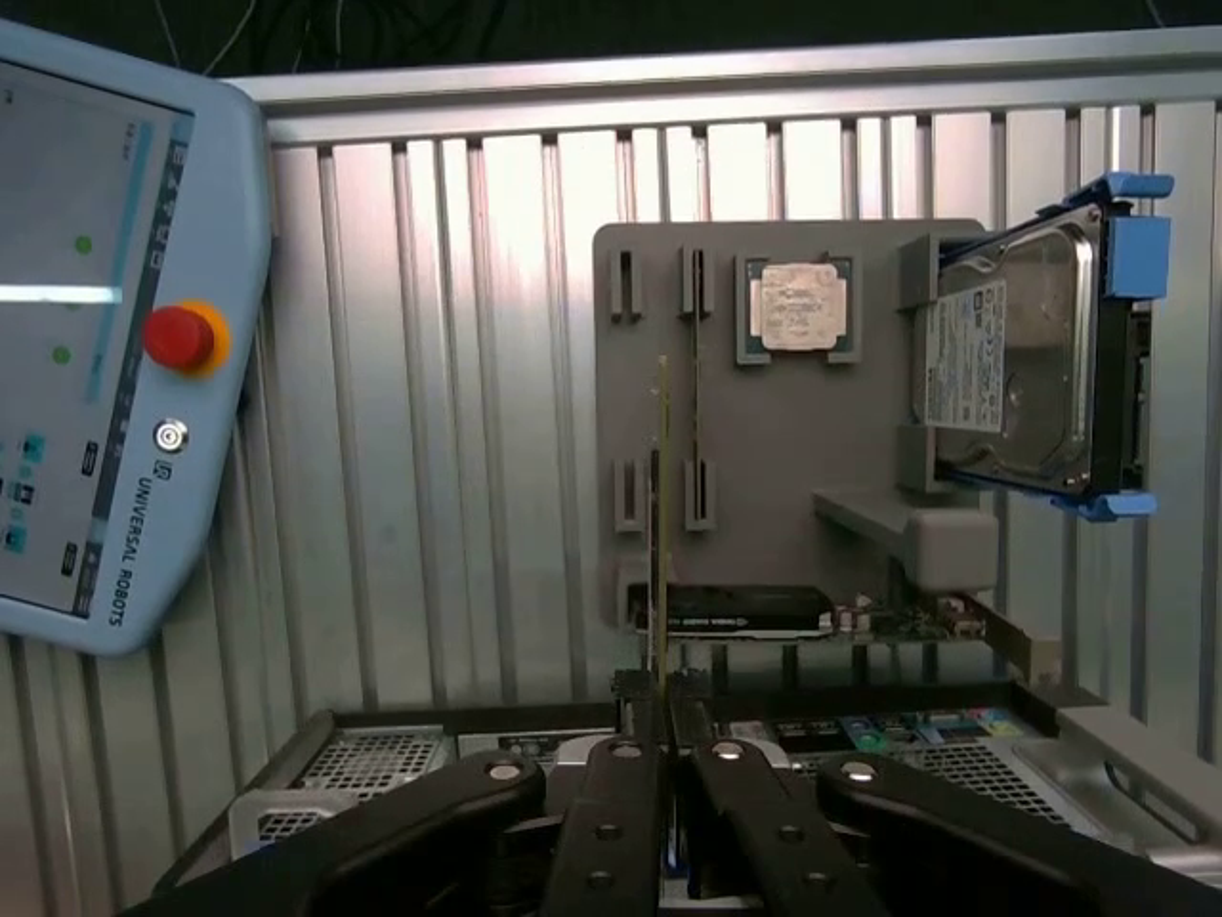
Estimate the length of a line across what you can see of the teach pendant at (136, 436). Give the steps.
Actual size ≈ 29.3 cm
Edge pixels: (136, 58), (136, 648)
Size in pixels = 648 - 58 = 590 px
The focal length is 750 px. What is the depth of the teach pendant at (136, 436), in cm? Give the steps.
Depth = focal length * actual size / size in pixels = 750 * 29.3 / 590 = 37.2 cm
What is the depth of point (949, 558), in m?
0.272
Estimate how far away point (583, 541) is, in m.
0.415
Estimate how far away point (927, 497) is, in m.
0.408
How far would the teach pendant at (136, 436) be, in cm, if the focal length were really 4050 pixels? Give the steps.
Depth = focal length * actual size / size in pixels = 4050 * 29.3 / 590 = 201.1 cm
